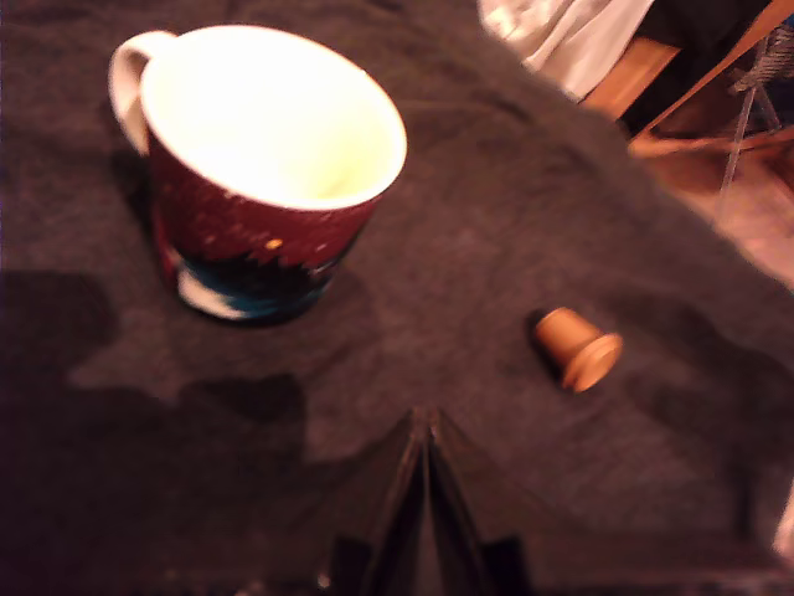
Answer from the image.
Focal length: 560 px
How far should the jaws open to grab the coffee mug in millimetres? 82
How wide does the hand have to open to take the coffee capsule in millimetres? 38
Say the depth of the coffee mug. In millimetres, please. 222
